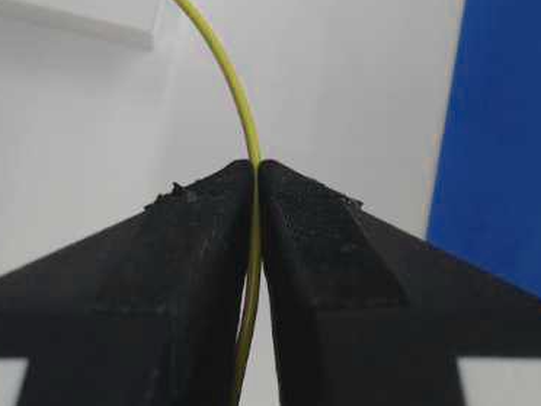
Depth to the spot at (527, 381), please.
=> 0.069 m
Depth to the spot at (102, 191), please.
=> 0.257 m
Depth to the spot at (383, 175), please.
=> 0.269 m
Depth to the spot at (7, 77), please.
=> 0.258 m
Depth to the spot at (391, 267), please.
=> 0.094 m
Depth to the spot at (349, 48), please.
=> 0.273 m
